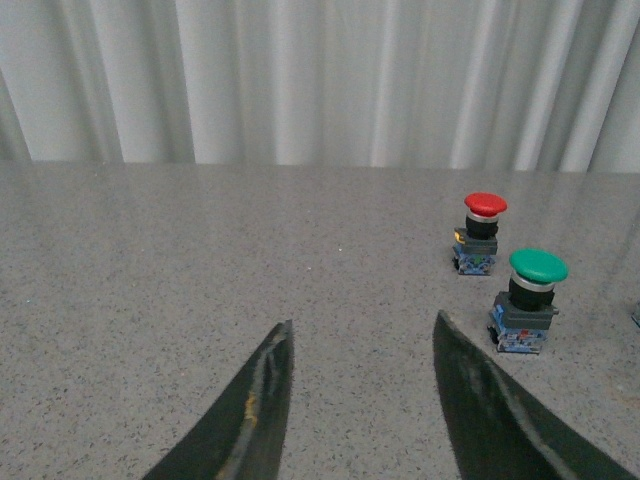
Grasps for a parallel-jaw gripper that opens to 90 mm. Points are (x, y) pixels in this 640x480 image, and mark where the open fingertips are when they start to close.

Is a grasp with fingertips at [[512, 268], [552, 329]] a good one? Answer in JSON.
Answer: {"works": true}

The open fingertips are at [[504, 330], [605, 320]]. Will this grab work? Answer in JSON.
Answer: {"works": false, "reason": "slips"}

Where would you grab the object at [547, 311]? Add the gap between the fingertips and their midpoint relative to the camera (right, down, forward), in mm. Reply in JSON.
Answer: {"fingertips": [[486, 282], [572, 309]], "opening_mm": 59, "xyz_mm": [154, 36, 293]}

